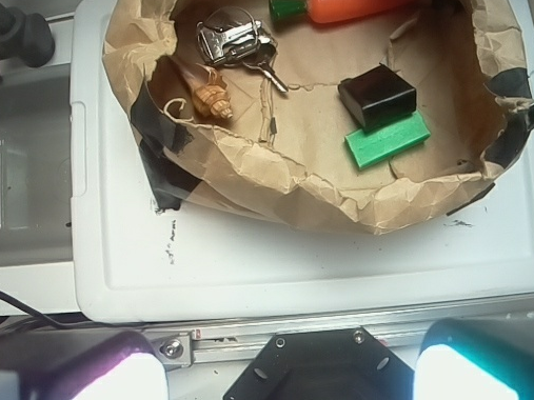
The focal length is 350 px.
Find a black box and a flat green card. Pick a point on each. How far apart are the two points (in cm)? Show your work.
Black box: pixel (377, 96), depth ~ 25.1 cm
Flat green card: pixel (387, 141), depth ~ 26.9 cm
Difference across the image ~ 3.1 cm
Depth difference = 26.9 - 25.1 = 1.8 cm
Distance = sqrt(difference across the image**2 + depth difference**2) = sqrt(3.1**2 + 1.8**2) = 3.6 cm
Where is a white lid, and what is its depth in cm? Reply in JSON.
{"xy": [329, 256], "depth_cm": 28.1}
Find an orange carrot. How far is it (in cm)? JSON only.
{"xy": [358, 0], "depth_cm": 27.5}
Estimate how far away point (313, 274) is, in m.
0.281
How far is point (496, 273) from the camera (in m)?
0.276
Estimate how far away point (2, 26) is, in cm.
26.3
